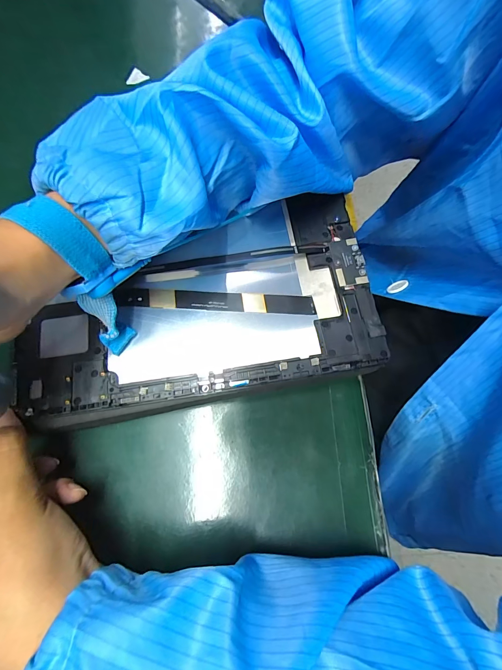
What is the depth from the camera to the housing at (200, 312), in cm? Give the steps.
Opposite edges: (14, 347), (367, 279)
Physical size across the view ≈ 24.7 cm
Size in the image = √((367 − 14)² + (347 − 279)²) = 359 px
Focal length ≈ 320 px
Distance = focal length × physical size / size in the image = 320 × 24.7 / 359 = 22.0 cm
